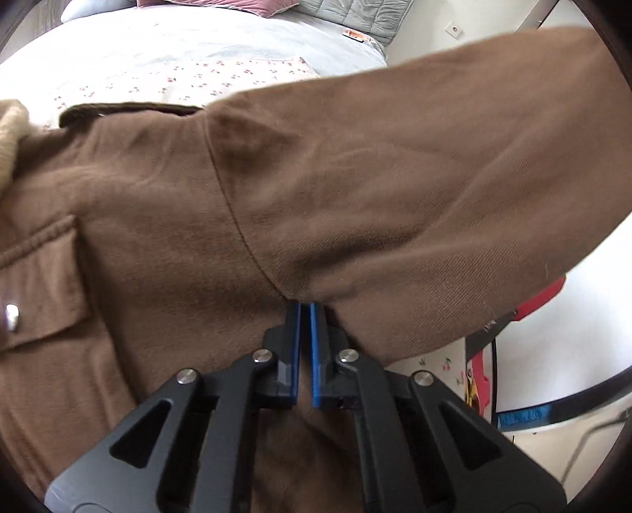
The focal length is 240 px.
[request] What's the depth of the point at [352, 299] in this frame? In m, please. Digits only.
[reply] 0.11
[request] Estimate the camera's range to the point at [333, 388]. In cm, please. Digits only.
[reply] 7
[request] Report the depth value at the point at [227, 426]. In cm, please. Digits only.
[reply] 5
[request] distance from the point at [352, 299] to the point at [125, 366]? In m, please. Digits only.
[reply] 0.12
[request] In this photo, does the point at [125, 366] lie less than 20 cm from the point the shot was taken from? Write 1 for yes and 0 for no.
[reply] 1
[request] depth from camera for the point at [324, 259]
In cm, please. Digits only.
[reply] 11
